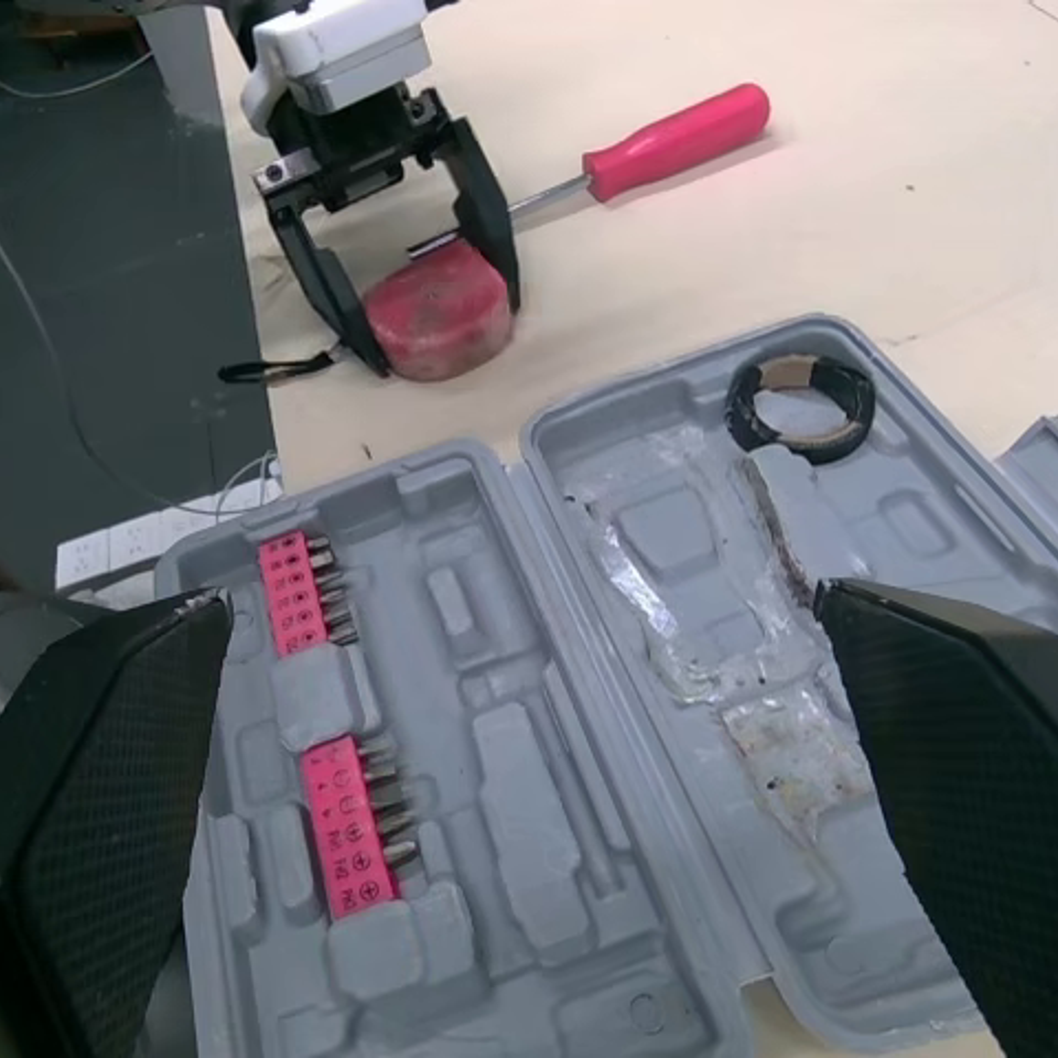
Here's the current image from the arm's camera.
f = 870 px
Query: Could you tell me whether the black tape roll at (829, 375) would fit into a gap 3 centimeters wide? Answer yes or no.
Result: no
Query: Could you tell me whether the pink tool handle at (673, 144) would fit into a gap 1 centimeter wide? Answer yes or no.
Result: no
Query: Which has the lower depth value, the black tape roll at (829, 375) or the pink tool handle at (673, 144)?
Result: the black tape roll
